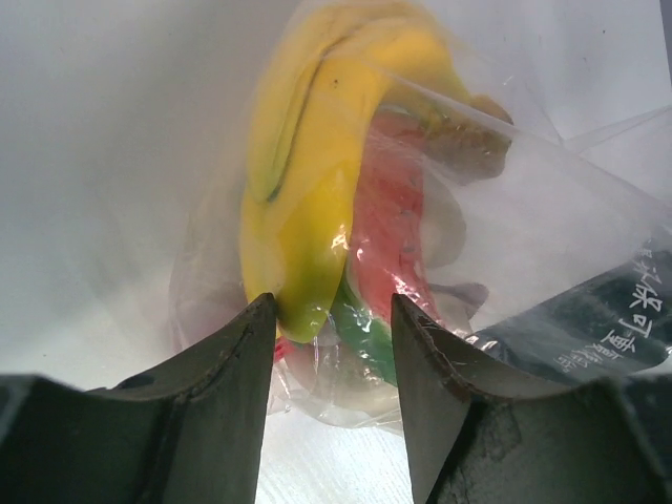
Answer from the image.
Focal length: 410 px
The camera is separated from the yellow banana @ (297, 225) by 14.0 centimetres.
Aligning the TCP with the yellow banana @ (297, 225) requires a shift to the left.
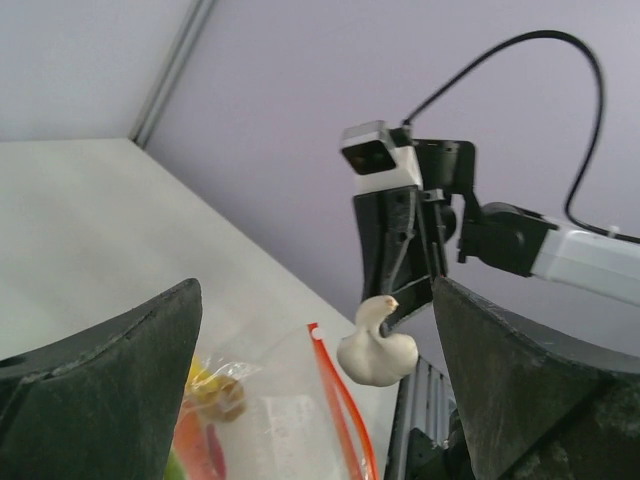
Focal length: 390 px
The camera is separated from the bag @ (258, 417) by 38.5 centimetres.
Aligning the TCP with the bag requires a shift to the left.
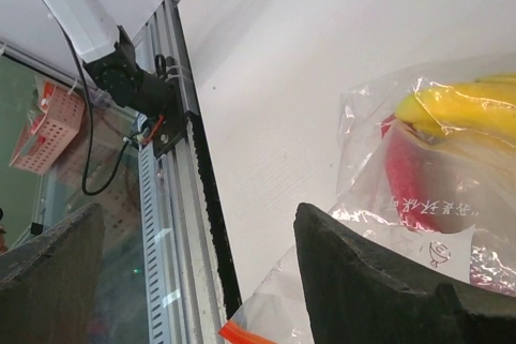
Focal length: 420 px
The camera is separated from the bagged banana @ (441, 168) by 22.0 centimetres.
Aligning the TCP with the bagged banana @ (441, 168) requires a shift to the right.
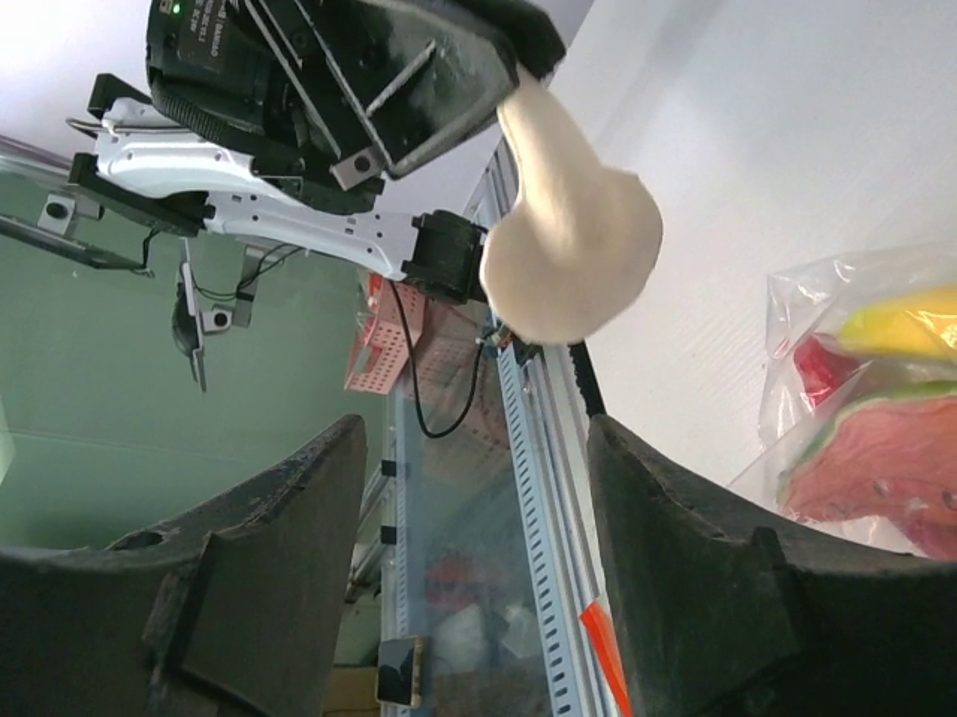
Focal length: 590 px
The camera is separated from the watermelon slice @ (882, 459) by 23.2 centimetres.
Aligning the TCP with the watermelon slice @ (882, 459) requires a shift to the right.
